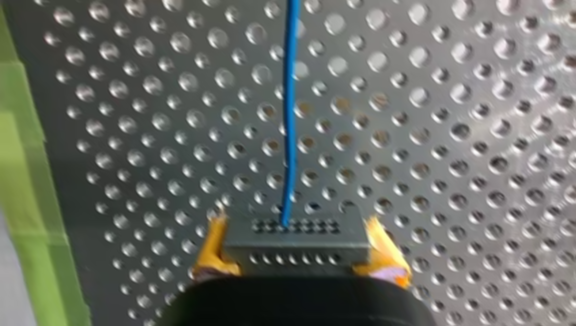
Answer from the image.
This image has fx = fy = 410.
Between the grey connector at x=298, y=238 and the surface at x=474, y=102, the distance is 14.4 centimetres.
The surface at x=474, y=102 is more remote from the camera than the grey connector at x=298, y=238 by 9.7 centimetres.
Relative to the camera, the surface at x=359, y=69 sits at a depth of 20.9 centimetres.
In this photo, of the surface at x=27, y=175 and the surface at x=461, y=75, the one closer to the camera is the surface at x=461, y=75.
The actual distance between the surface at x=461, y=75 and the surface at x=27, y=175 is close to 25.5 centimetres.
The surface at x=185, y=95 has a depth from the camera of 22.3 centimetres.
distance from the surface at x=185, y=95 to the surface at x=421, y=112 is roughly 12.6 centimetres
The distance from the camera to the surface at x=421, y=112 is 21.3 centimetres.
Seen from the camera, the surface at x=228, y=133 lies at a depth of 22.8 centimetres.
